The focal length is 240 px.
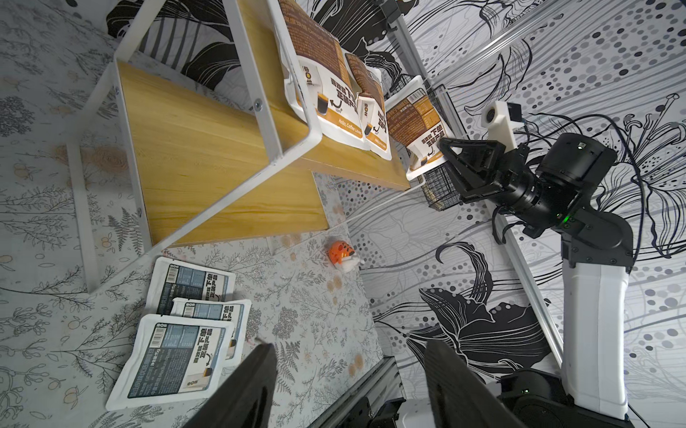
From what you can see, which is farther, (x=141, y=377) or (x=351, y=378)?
(x=351, y=378)

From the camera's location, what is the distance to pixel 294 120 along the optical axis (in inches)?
6.42

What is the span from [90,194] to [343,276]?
1.879 ft

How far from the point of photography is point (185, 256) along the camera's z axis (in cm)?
39.9

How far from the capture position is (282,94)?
0.17m

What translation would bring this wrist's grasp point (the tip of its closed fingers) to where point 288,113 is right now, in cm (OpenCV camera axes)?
(-3.9, -11.4, 6.7)

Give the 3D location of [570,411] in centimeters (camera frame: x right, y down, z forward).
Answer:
(29.1, 24.1, 31.4)

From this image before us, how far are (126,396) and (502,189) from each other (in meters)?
0.52

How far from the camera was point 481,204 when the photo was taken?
0.72m

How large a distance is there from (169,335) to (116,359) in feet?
0.18

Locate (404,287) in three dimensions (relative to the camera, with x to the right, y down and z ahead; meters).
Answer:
(0.195, 0.229, 0.821)

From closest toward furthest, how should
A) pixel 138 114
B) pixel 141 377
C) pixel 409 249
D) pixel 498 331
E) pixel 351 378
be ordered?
pixel 138 114 < pixel 141 377 < pixel 351 378 < pixel 498 331 < pixel 409 249

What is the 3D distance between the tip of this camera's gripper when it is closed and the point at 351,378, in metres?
0.62

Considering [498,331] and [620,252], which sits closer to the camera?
[620,252]

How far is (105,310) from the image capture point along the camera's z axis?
0.988 ft

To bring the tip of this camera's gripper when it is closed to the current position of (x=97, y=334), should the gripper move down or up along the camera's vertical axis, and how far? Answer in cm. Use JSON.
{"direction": "down", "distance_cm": 8.3}

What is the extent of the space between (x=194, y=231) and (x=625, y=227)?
521 millimetres

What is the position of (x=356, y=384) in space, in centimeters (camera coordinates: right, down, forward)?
(2.3, 40.6, 61.8)

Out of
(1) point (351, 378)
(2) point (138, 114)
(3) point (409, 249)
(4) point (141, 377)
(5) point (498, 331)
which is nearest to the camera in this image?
(2) point (138, 114)

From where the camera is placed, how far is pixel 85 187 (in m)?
0.33

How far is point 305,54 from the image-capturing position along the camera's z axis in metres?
0.17

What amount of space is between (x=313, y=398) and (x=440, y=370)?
20.91 inches

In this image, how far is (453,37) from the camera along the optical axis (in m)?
0.67

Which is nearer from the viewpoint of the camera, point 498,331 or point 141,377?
point 141,377

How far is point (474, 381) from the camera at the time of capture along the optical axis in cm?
7.1

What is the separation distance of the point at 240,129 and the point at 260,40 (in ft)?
0.76

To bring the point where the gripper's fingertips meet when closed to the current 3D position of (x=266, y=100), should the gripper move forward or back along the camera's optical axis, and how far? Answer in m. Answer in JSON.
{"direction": "forward", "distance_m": 0.057}
